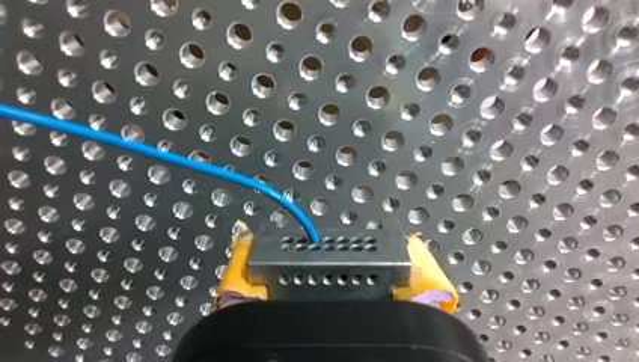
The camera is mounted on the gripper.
### What distance separates the point at (291,41) from the camera?
16.7 cm

### What distance separates the connector near (330,263) from the camera?
11.0 cm

### What distance separates the point at (564,38) from the camera?
16.4 cm

### What distance separates the point at (70,62) from the camera?
17.4 cm

